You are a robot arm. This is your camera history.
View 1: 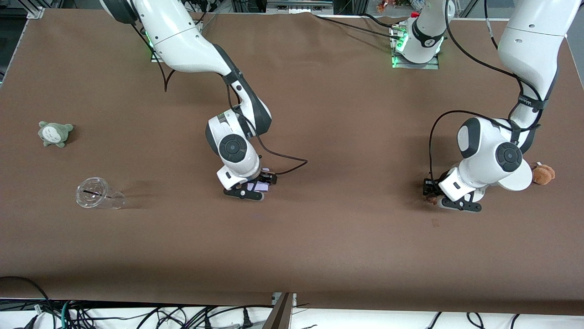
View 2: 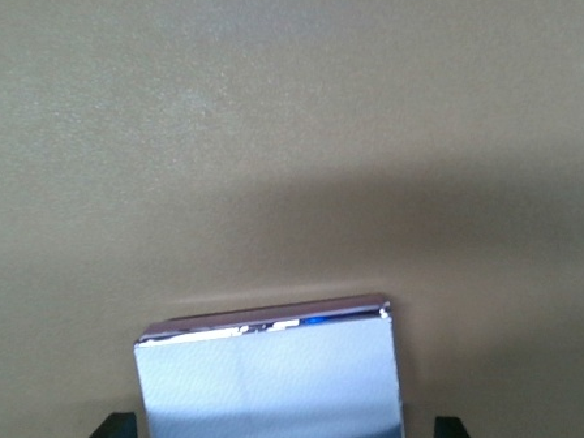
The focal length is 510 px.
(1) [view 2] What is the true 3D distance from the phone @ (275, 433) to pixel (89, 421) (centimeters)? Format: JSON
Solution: {"answer_cm": 6.5}
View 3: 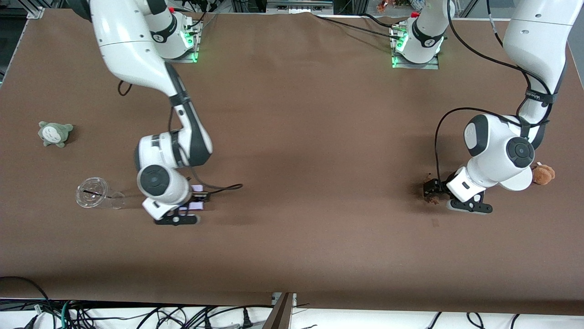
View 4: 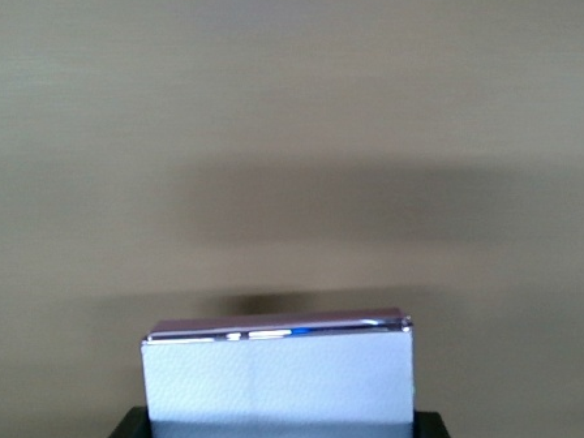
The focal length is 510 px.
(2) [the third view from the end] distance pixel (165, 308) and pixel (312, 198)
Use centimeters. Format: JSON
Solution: {"answer_cm": 5.7}
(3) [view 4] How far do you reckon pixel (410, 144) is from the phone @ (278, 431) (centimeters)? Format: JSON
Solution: {"answer_cm": 10.9}
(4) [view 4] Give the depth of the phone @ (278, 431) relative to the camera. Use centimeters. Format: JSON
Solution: {"answer_cm": 13.3}
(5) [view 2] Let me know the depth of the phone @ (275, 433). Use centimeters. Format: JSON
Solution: {"answer_cm": 14.0}
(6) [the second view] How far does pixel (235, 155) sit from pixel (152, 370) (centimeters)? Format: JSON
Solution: {"answer_cm": 6.6}
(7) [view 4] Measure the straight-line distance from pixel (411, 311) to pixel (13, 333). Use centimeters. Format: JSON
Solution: {"answer_cm": 14.8}
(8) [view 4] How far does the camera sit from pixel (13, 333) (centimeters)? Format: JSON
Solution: {"answer_cm": 18.7}
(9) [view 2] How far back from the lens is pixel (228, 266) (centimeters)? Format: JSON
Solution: {"answer_cm": 15.5}
